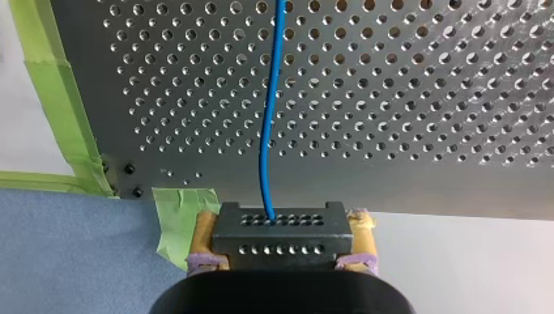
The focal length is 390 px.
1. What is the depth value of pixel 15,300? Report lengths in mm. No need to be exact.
542
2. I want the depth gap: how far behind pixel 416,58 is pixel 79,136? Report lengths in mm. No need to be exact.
83
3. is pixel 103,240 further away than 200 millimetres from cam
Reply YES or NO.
YES
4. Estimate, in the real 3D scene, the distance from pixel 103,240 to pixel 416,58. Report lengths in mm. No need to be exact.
406
